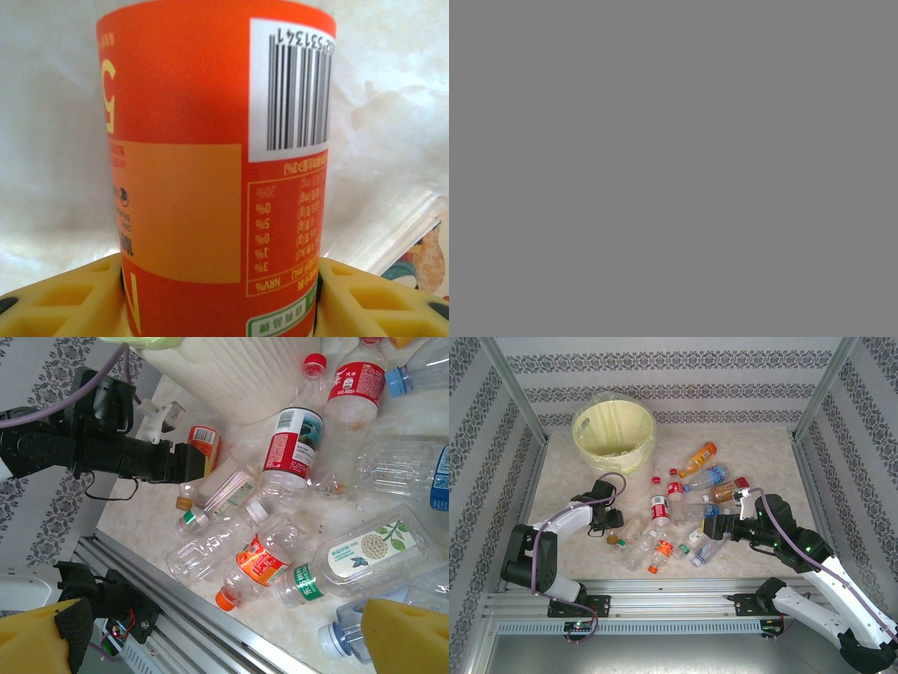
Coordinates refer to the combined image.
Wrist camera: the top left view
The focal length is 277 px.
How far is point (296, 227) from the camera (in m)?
0.059
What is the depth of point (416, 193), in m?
0.121
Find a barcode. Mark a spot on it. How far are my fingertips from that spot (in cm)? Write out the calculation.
Where the fingertips would meet: at (222, 271), depth ≈ 9.4 cm
Barcode: at (298, 95), depth ≈ 5.5 cm
Forward = object depth - fingertip depth = 5.5 - 9.4 = -3.9 cm
Right of the fingertips ≈ 1.5 cm
Down from the fingertips ≈ -4.9 cm
Straight-line distance = √(forward² + right² + down²) = √((-3.9)² + 1.5² + (-4.9)²) = 6.4 cm
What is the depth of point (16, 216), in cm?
10.8
